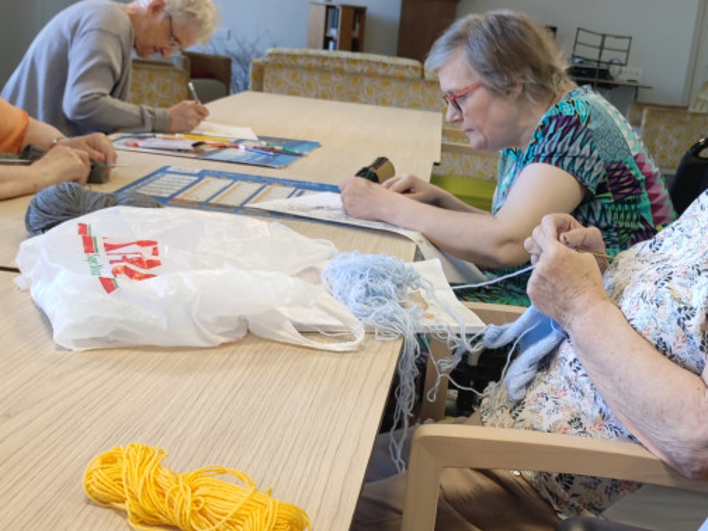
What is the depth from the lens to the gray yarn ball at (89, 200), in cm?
178.2
